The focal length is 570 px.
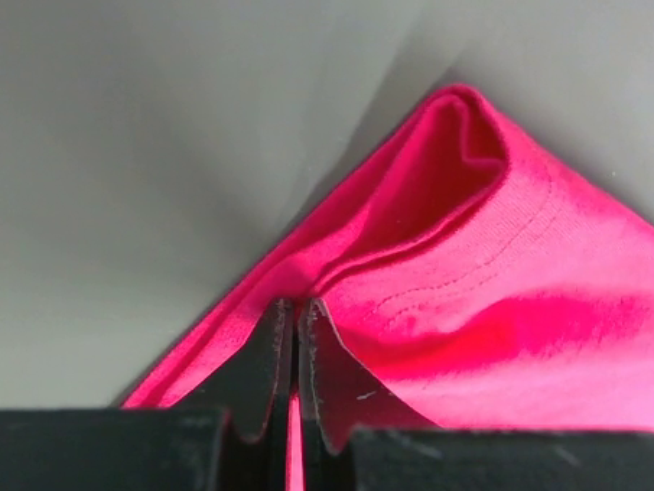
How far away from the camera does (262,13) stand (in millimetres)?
109

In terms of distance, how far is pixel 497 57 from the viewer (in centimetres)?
12.9

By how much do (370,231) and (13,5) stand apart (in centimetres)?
8.8

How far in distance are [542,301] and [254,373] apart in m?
0.096

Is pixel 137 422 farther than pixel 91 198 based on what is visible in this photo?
No

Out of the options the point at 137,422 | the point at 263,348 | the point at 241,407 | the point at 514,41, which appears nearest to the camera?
the point at 137,422

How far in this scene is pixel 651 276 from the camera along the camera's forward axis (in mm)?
166

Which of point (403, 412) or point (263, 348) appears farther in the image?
point (263, 348)

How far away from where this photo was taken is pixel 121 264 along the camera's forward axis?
0.437ft

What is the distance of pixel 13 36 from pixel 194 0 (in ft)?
0.111

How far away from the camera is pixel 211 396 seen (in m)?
0.085

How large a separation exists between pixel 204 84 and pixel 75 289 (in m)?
0.060

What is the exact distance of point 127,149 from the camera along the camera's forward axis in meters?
0.117

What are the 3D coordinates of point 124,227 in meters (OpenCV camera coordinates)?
(-0.047, -0.004, 0.128)

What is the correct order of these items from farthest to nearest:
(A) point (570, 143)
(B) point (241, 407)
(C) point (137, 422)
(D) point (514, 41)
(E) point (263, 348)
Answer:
(A) point (570, 143) > (D) point (514, 41) > (E) point (263, 348) > (B) point (241, 407) > (C) point (137, 422)

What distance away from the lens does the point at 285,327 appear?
12.3 cm

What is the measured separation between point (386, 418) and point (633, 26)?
11.2 cm

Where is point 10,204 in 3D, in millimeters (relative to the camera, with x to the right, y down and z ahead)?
(-68, -9, 117)

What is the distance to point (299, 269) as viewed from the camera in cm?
13.9

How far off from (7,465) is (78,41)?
0.302ft

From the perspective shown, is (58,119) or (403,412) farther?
(58,119)

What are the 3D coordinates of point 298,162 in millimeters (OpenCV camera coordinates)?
(-7, -19, 130)

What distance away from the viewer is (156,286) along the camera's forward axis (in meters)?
0.140
